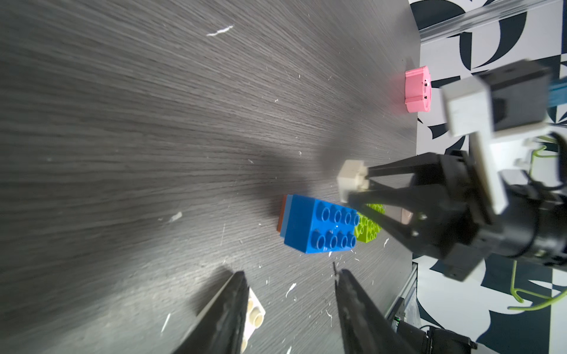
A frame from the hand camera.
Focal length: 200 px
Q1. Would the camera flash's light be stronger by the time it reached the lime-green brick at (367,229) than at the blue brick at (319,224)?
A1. no

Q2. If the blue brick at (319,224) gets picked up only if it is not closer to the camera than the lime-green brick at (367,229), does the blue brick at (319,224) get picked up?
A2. no

